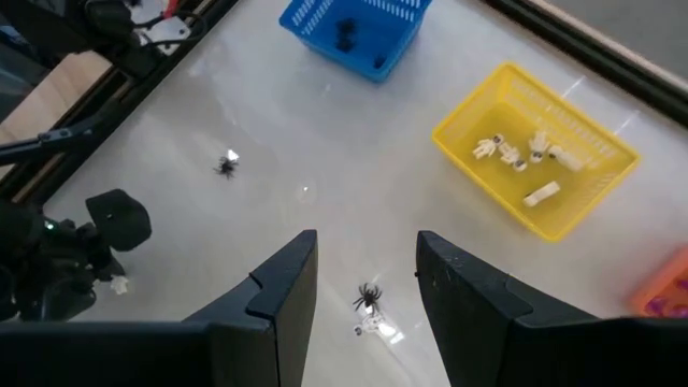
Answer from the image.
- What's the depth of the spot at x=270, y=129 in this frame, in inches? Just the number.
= 18.1
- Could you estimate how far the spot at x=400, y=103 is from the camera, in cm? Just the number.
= 42.6
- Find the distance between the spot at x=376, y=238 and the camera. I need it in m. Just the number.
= 0.398
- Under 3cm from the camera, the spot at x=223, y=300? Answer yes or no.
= no
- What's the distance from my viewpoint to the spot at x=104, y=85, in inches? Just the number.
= 20.4
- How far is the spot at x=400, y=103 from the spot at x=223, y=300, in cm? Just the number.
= 39.5
